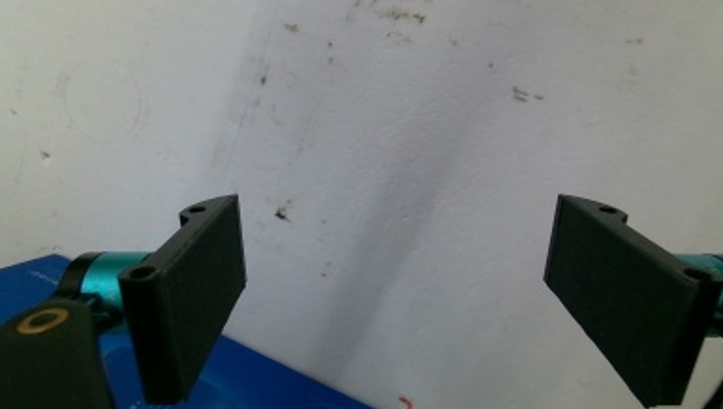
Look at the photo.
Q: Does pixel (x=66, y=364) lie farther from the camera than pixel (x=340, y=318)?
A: no
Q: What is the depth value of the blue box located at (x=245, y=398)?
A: about 21.0 cm
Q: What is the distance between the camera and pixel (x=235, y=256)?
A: about 10.3 cm
